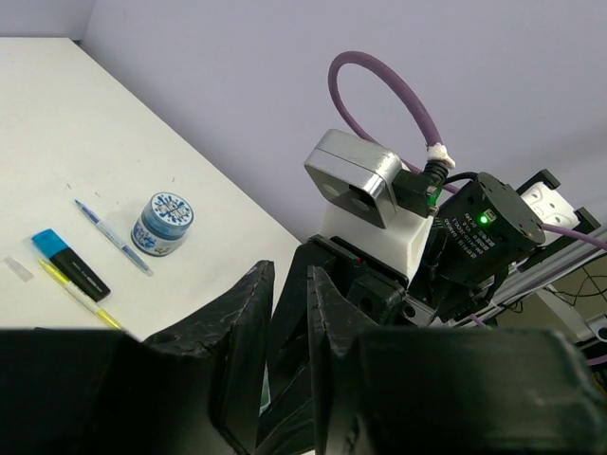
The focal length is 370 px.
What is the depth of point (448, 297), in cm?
28.9
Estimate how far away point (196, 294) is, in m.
0.539
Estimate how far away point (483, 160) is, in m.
0.655
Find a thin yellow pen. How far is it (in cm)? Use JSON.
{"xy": [74, 291], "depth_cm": 42.4}
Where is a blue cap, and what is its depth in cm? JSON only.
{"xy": [47, 241], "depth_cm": 43.4}
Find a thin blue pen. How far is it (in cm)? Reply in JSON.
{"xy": [91, 217], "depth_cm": 50.4}
